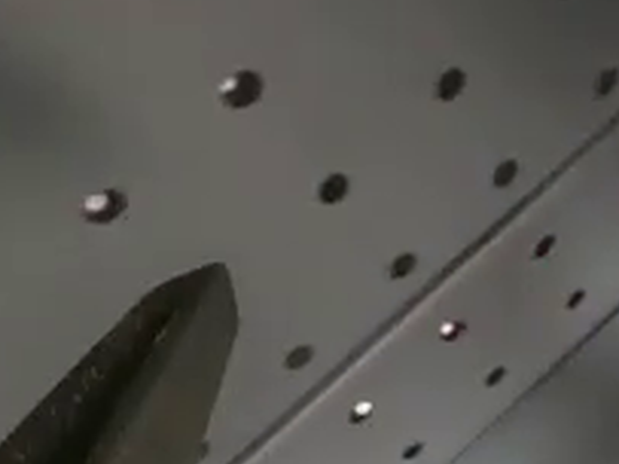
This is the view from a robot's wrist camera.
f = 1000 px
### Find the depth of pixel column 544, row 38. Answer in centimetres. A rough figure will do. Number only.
16

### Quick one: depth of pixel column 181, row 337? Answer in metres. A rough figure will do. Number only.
0.11

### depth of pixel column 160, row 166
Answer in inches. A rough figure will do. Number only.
6

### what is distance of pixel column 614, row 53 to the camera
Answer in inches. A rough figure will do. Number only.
7

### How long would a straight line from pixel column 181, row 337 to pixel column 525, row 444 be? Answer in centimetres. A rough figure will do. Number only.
12

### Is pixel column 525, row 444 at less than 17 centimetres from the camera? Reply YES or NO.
NO

